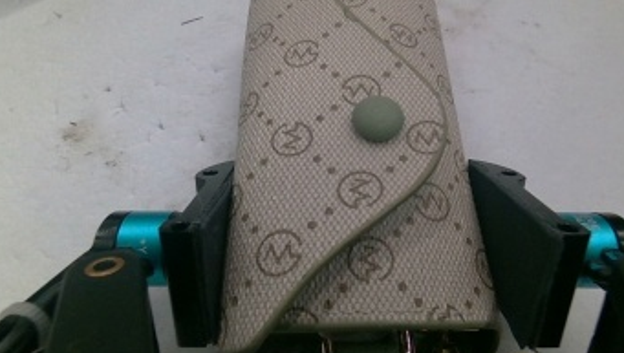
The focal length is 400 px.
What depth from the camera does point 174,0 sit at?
15.7 centimetres

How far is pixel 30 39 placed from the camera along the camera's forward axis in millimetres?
147

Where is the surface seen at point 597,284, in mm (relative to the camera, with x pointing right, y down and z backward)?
(51, 19, -69)

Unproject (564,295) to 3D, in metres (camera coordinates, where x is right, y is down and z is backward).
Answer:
(0.043, 0.020, -0.065)

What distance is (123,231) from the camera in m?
0.074

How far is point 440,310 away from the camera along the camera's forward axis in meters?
0.073

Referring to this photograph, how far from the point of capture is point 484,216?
0.276ft

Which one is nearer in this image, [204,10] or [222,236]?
[222,236]

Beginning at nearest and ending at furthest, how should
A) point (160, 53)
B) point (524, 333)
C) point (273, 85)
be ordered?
point (524, 333) < point (273, 85) < point (160, 53)

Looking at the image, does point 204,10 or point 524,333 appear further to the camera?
point 204,10

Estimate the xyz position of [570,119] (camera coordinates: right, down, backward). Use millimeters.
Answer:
(84, -18, -126)

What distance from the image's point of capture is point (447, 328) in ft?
0.237

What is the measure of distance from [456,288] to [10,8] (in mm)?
186

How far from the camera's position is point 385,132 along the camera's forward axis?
0.270 ft

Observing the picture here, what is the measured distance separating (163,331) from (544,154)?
11.7 centimetres

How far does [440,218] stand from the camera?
0.080 metres

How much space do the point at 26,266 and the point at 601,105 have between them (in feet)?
0.587

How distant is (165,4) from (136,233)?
11.5cm

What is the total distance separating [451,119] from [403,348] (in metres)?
0.053

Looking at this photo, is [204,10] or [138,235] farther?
[204,10]

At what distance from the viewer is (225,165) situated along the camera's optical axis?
0.095m

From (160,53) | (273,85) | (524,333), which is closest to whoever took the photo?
(524,333)

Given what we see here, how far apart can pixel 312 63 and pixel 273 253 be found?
0.150 ft
